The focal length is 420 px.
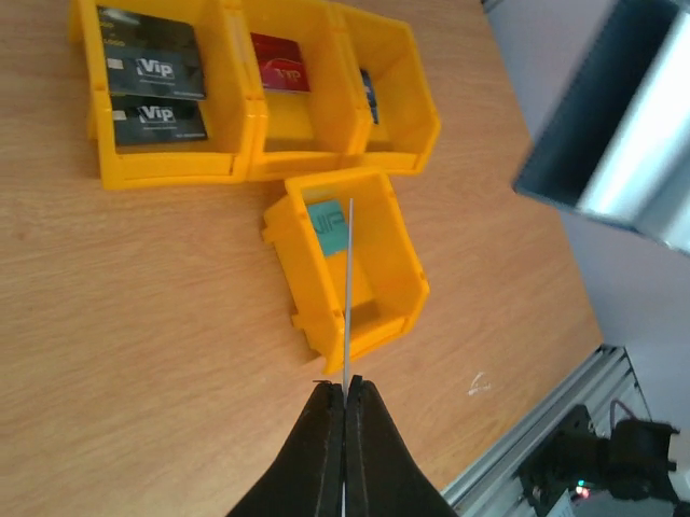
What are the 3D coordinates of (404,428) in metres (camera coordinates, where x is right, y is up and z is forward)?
(0.070, -0.192, 0.467)

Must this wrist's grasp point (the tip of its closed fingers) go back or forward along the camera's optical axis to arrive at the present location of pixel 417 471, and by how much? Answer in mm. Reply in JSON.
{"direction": "back", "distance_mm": 36}

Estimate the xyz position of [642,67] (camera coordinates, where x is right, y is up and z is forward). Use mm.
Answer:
(135, 85, 188)

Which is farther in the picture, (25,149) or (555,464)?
(555,464)

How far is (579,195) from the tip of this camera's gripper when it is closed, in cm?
17.5

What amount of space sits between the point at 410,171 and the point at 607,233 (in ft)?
1.537

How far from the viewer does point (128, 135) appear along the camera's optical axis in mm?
367

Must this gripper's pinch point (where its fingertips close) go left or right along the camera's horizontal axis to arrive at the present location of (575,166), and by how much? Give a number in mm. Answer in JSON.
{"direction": "right", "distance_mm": 114}

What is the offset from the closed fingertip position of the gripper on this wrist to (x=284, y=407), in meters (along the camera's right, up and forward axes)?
(-0.054, -0.109, 0.298)

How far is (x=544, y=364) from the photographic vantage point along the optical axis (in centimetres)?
64.8

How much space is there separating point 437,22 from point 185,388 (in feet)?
2.213

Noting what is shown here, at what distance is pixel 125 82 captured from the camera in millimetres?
356

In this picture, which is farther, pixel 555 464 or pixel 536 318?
pixel 536 318

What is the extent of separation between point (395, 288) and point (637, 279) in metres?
0.557

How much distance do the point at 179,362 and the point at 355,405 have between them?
30.9cm

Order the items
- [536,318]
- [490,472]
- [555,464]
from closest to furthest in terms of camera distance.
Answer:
[490,472] → [555,464] → [536,318]

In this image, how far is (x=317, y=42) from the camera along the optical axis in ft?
1.500

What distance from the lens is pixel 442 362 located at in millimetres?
523

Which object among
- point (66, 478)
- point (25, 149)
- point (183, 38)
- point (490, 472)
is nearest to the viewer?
point (66, 478)

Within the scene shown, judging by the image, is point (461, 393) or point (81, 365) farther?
point (461, 393)

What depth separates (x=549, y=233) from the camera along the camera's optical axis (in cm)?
74.7

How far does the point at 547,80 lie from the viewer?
780 millimetres

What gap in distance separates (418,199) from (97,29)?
39.7 centimetres

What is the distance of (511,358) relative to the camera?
1.982 feet

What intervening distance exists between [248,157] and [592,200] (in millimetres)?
276

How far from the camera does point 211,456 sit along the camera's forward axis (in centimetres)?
34.7

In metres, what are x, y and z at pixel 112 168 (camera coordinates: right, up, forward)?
(-0.173, 0.066, 0.317)
